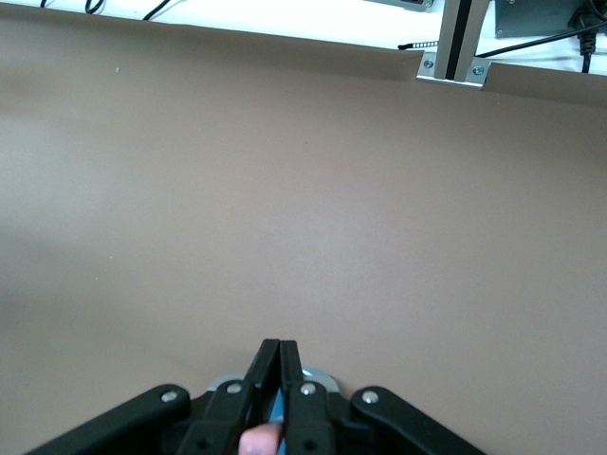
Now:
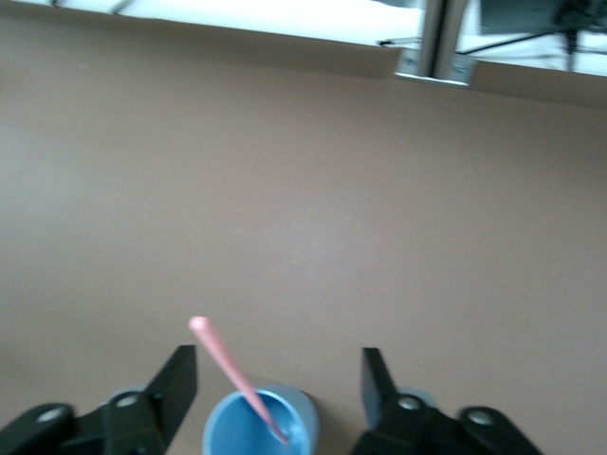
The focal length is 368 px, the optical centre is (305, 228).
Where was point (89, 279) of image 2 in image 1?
[124, 269]
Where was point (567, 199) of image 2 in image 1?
[582, 196]
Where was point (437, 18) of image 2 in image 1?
[457, 23]
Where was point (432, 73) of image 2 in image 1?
[451, 75]
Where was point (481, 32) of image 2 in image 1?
[497, 35]
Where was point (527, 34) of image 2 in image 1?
[545, 37]
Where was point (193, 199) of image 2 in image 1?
[221, 195]
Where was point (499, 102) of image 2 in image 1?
[515, 103]
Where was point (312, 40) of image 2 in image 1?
[334, 44]
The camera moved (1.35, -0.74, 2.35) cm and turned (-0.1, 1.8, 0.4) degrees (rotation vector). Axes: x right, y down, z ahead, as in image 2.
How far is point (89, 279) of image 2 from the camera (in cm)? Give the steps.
In image 1: (124, 269)
Lens distortion: small
Without the rotation = (124, 269) rotated by (0.1, -1.8, -0.4) degrees = (110, 270)
Parallax in x = 110 - 89 = 21 px
Pixels from centre = 110 - 305 = -195 px
Depth = (focal length · move right - pixels from centre · move ahead) / parallax = (368 · 1.35 - (-195) · 2.35) / 21 = (496.8 - (-458.25)) / 21 = 955.05 / 21 = 45.5 cm
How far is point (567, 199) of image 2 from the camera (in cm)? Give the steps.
In image 1: (582, 196)
Lens distortion: small
Without the rotation = (582, 196) rotated by (0.1, -1.8, -0.4) degrees = (564, 194)
Parallax in y = 194 - 199 = -5 px, too small to triangulate
Depth ≈ 36.7 cm
